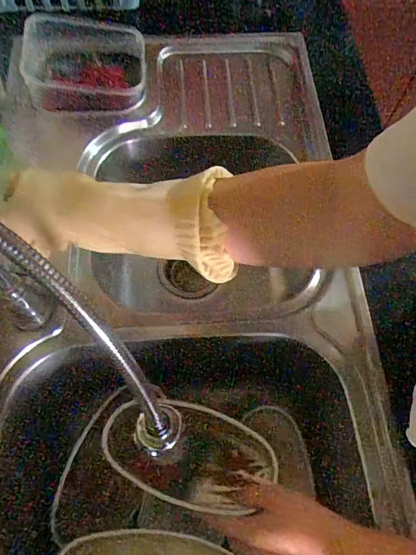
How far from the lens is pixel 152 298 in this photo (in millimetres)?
531

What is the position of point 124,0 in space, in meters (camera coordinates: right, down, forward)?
(-0.150, -0.495, 0.743)

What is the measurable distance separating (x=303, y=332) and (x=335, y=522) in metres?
0.20

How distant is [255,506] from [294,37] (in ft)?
2.31

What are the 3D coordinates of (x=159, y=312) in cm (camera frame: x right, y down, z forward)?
(-6.1, 4.4, 52.6)

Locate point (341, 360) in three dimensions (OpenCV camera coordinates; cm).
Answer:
(15.6, 9.7, 48.6)

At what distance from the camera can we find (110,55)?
0.64 metres

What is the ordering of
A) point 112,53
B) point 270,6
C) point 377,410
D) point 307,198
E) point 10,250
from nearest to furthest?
point 10,250, point 307,198, point 377,410, point 112,53, point 270,6

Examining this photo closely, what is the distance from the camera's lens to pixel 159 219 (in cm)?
34.3

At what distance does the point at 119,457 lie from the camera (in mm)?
508

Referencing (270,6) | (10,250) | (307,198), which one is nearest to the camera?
(10,250)

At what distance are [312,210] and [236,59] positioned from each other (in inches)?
19.20

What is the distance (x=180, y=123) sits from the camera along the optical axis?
0.65m

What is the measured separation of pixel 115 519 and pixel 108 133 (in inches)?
19.40

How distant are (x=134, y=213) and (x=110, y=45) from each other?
432 mm

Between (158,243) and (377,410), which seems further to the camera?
(377,410)

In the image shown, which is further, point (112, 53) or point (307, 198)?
point (112, 53)

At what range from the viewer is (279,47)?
704 mm

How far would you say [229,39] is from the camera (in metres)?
0.69

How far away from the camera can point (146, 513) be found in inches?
19.48

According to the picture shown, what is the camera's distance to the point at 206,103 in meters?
0.71

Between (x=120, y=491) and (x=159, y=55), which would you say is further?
(x=159, y=55)
